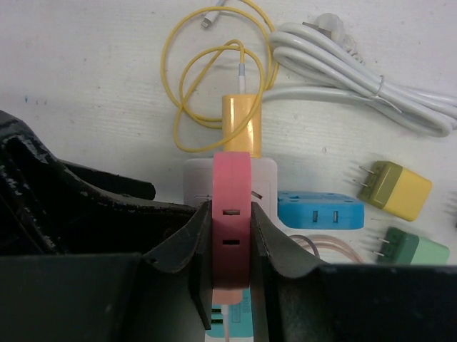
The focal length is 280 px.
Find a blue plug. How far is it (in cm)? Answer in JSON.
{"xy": [302, 209], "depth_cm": 17.5}
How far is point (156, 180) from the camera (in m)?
0.26
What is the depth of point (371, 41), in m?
0.26
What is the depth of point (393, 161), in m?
0.26
